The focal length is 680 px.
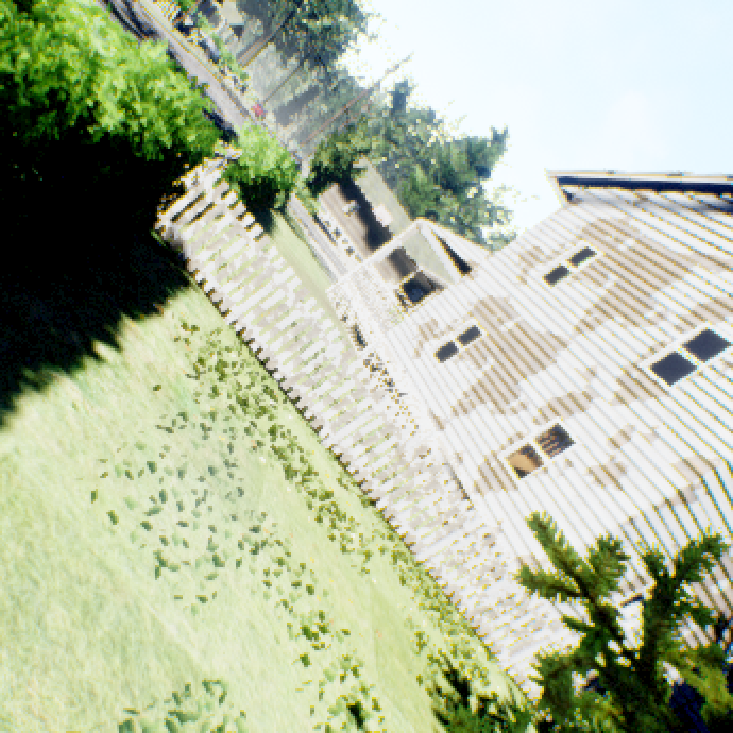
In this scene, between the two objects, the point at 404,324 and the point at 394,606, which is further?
the point at 404,324

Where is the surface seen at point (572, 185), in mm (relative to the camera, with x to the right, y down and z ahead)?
(5956, -5368, 21563)

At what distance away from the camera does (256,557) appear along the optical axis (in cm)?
590

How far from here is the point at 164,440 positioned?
582 cm

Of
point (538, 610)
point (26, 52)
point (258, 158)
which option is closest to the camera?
point (26, 52)

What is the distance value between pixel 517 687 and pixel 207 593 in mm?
9063

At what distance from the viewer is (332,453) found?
35.0 feet

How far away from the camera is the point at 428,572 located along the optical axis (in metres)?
11.4

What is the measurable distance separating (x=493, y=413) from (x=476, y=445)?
3.11ft

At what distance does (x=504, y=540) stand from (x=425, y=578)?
355cm

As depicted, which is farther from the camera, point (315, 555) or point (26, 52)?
point (315, 555)

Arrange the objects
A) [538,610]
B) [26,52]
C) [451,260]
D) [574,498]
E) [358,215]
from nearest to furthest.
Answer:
[26,52] < [538,610] < [574,498] < [451,260] < [358,215]

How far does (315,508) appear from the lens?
8.28m

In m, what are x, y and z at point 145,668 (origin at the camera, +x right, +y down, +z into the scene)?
(-1.29, 1.75, 3.75)

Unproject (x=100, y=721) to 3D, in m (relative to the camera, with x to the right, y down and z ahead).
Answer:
(-1.34, 1.78, 3.21)

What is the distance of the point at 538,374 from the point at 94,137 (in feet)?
46.1

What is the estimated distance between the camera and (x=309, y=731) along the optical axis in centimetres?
496

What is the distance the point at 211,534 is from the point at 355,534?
13.2 ft

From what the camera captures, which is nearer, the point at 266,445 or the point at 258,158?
the point at 266,445

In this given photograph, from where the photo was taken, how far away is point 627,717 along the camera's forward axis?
11.4ft

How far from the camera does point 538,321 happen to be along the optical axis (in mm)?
18314

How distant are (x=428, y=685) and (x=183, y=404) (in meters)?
4.40

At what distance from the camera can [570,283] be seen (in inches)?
734
